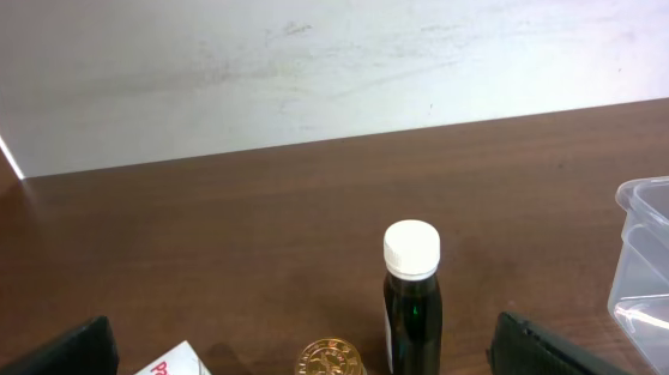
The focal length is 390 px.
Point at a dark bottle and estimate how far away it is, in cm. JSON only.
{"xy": [410, 240], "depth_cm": 21.0}
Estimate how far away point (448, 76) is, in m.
0.564
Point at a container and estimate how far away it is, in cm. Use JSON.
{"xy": [648, 304], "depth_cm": 27.4}
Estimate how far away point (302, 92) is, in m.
0.583
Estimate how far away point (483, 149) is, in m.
0.522
